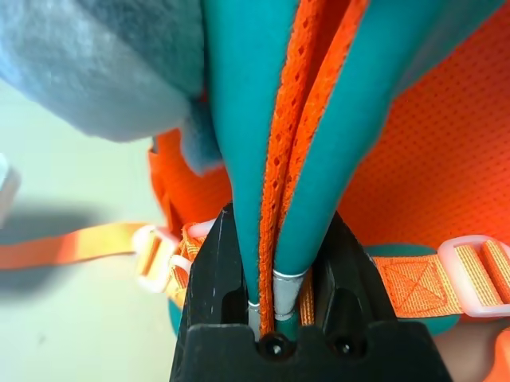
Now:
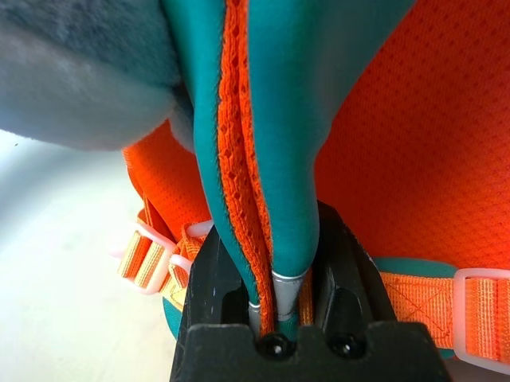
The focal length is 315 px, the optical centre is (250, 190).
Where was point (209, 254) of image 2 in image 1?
on the gripper
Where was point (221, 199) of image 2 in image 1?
moved
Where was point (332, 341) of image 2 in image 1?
on the gripper
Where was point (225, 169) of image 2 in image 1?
moved
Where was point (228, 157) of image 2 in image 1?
moved
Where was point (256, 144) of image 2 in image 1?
moved
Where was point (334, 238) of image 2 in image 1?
on the gripper
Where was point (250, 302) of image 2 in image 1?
moved
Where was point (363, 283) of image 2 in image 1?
on the gripper
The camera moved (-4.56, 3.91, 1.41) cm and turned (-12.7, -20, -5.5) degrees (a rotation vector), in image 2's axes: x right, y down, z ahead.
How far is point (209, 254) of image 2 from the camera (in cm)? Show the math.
Match in image 1: it moves with the camera, so can't triangulate
Estimated depth: about 8.8 cm
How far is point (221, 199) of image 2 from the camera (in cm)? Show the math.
Match in image 1: it moved, so can't triangulate
Estimated depth: about 7.0 cm
